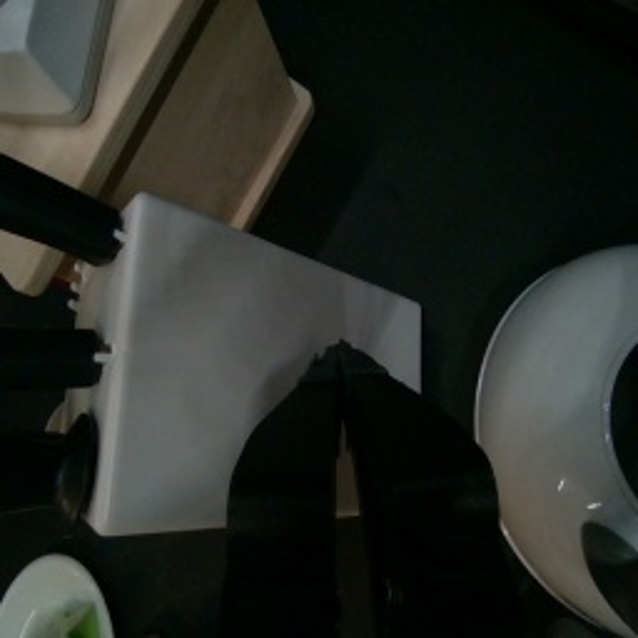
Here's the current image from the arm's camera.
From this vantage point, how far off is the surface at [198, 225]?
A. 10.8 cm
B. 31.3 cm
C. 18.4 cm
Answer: A
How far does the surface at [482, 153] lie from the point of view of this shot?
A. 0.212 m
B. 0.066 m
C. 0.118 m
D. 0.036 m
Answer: A
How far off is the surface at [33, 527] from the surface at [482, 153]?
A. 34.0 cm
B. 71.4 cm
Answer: A
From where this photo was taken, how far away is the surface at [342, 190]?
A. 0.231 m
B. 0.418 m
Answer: A
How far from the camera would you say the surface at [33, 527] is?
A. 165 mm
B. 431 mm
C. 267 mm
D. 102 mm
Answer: C
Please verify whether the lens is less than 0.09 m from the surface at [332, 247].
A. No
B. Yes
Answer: A
